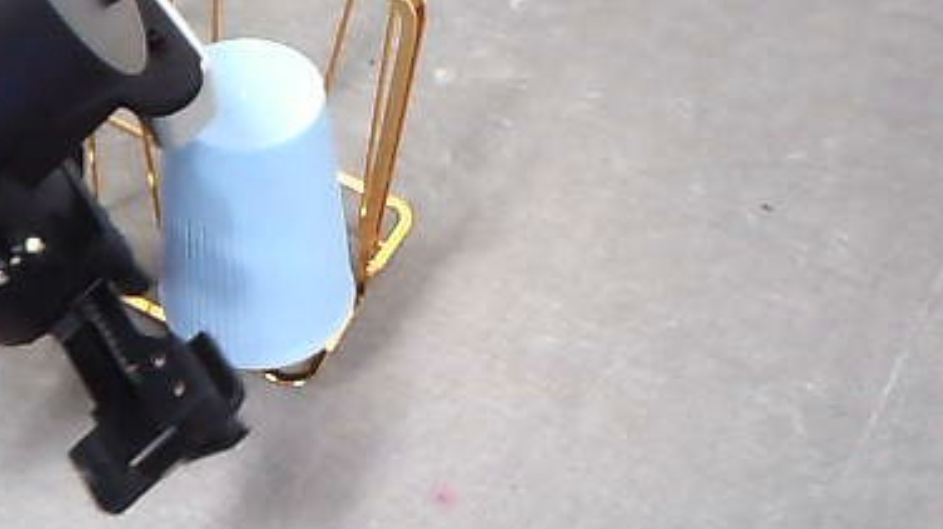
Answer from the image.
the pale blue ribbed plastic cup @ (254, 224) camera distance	39.3 cm
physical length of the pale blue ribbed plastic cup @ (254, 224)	12.3 cm
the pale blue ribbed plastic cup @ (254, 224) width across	6.4 cm
